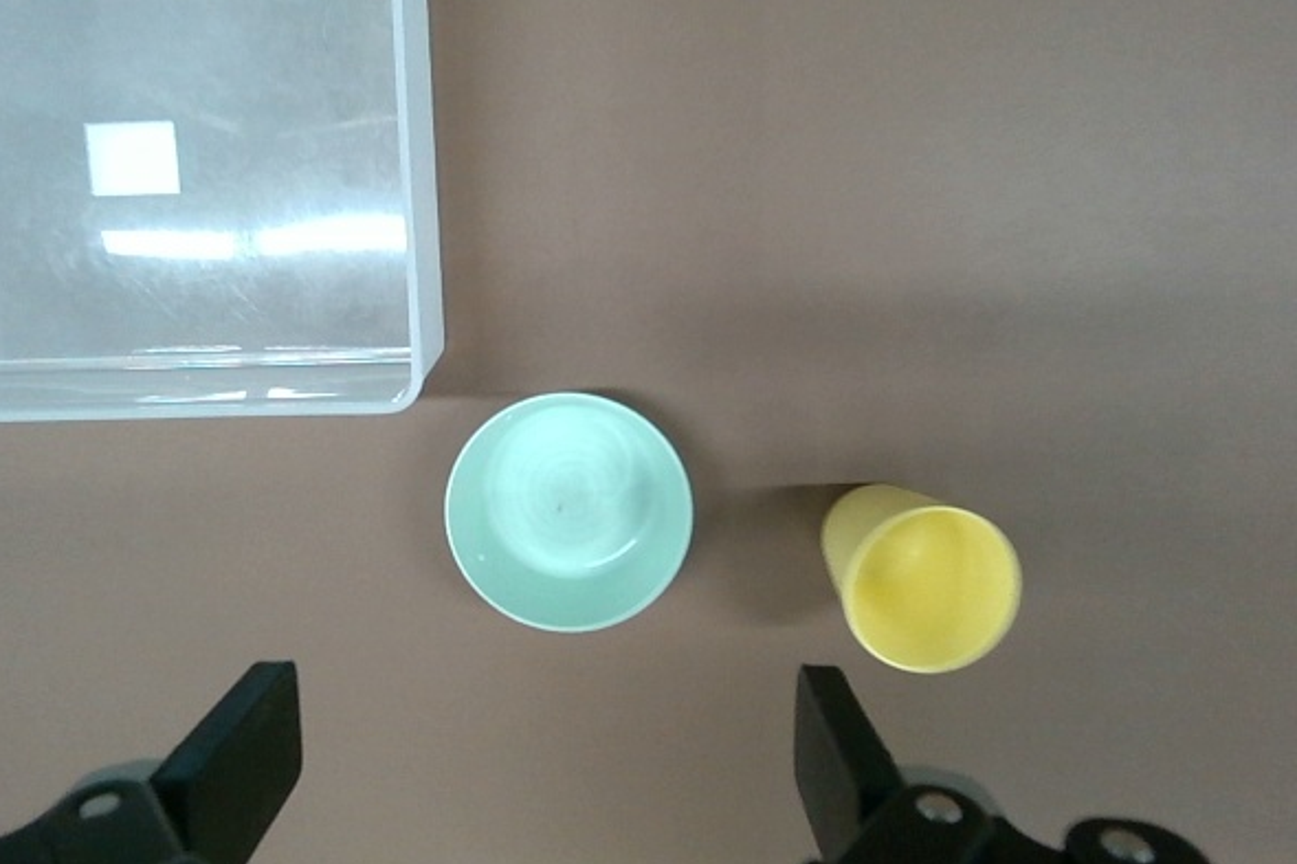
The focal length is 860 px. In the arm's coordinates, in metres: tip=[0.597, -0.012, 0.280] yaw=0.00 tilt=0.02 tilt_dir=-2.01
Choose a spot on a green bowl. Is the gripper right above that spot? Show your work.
Green bowl: at (566, 489)
Spot straight below the gripper: (587, 452)
Offset right in the image ≈ -0.012 m
Offset up in the image ≈ -0.020 m
Image right, in the arm's axes = (cos(yaw), sin(yaw)) = (cos(0.00), sin(0.00)) = (1.000, 0.000)
Image up, in the arm's axes = (-sin(yaw), cos(yaw)) = (0.000, 1.000)
Move = offset right * image right + offset up * image up = -0.012 * (1.000, 0.000) + (-0.020) * (0.000, 1.000) = (-0.012, -0.020) m
Goal = tip + move = (0.597, -0.012) + (-0.012, -0.020) = (0.585, -0.032) m
Length of the move = sqrt((-0.012)^2 + (-0.020)^2) = 0.023 m
Lined up (within 0.02 m)? 0.023 >= 0.02, so no
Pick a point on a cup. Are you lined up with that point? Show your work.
Cup: at (928, 581)
Spot straight below the gripper: (587, 452)
Offset right in the image ≈ 0.174 m
Offset up in the image ≈ -0.067 m
Image right, in the arm's axes = (cos(yaw), sin(yaw)) = (cos(0.00), sin(0.00)) = (1.000, 0.000)
Image up, in the arm's axes = (-sin(yaw), cos(yaw)) = (0.000, 1.000)
Move = offset right * image right + offset up * image up = 0.174 * (1.000, 0.000) + (-0.067) * (0.000, 1.000) = (0.174, -0.067) m
Goal = tip + move = (0.597, -0.012) + (0.174, -0.067) = (0.771, -0.079) m
Length of the move = sqrt(0.174^2 + (-0.067)^2) = 0.186 m
Lined up (within 0.02 m)? 0.186 >= 0.02, so no
